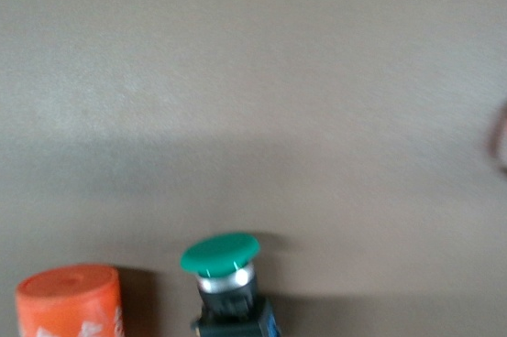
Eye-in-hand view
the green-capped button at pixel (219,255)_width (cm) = 3.7
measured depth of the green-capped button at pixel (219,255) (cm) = 16.6
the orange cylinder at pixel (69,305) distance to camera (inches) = 6.6
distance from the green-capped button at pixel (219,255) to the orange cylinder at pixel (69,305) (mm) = 75
